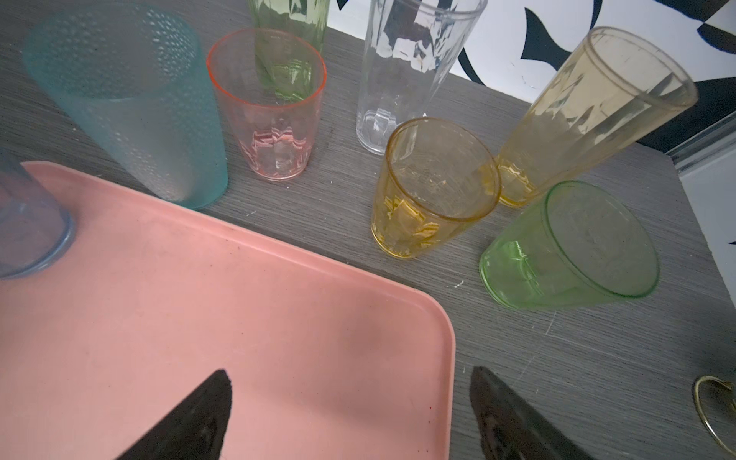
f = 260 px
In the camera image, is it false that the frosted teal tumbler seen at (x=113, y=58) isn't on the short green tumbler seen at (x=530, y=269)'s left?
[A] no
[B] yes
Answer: [B] yes
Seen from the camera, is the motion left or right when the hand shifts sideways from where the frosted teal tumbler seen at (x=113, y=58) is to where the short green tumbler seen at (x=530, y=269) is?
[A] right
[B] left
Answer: [A] right
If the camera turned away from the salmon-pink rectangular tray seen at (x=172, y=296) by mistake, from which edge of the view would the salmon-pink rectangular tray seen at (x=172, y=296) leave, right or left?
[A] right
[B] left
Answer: [B] left
